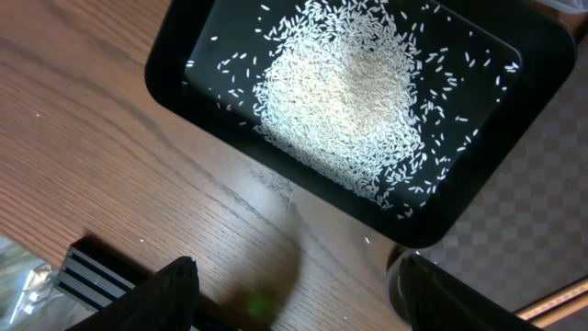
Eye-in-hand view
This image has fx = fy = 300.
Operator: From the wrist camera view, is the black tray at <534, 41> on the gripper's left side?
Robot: nope
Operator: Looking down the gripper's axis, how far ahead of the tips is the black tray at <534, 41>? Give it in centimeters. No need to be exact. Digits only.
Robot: 16
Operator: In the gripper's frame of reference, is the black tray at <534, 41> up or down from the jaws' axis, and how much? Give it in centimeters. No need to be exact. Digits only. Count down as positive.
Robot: -6
